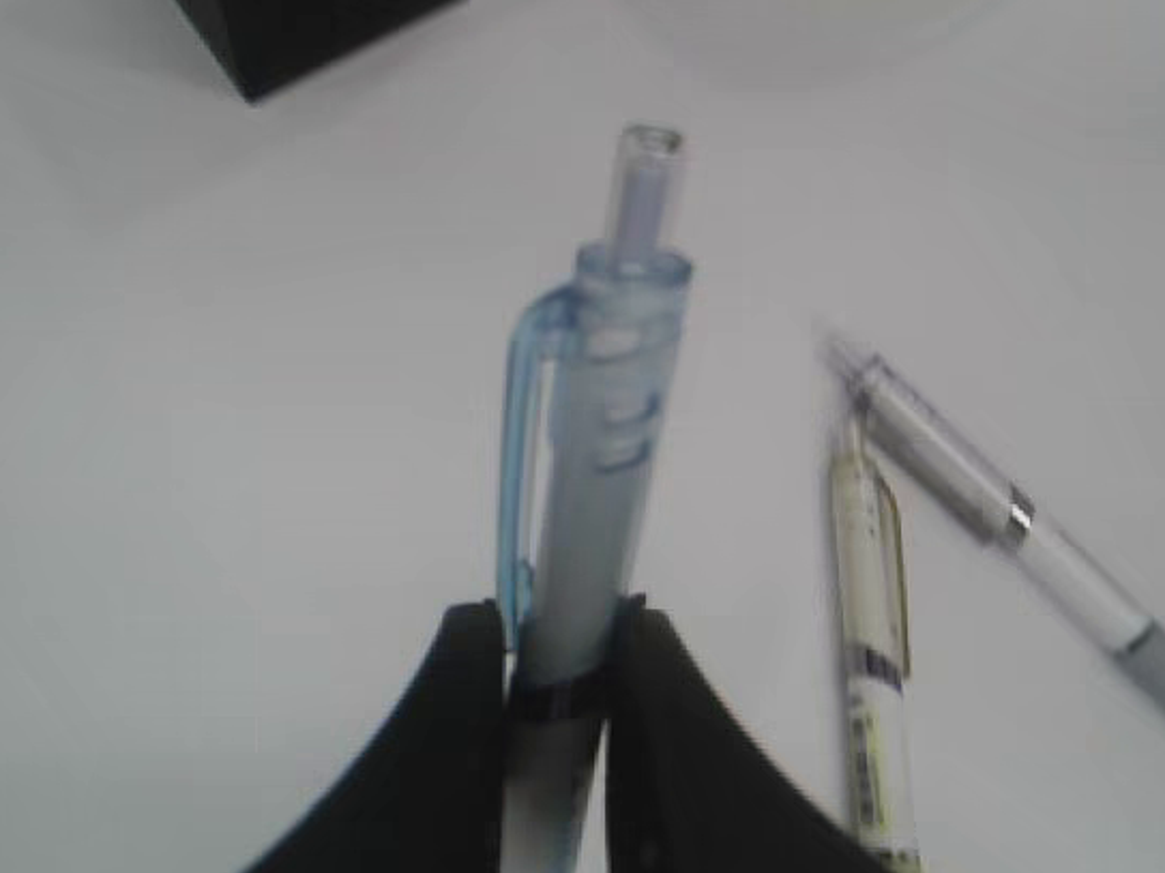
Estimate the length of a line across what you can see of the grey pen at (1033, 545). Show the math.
Real span ≈ 1.2 cm
Edge pixels: (1017, 563), (1054, 524)
Apparent span = √((1054 − 1017)² + (563 − 524)²) = 54 px
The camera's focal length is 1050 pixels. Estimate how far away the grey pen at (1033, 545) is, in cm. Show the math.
Distance = focal length × real span ÷ apparent span = 1050 × 1.2 ÷ 54 = 23.3 cm
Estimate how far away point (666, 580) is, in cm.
24.3
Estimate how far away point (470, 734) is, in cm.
9.0
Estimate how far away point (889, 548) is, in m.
0.243
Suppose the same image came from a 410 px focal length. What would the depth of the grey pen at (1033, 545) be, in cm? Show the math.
Distance = focal length × real span ÷ apparent span = 410 × 1.2 ÷ 54 = 9.1 cm
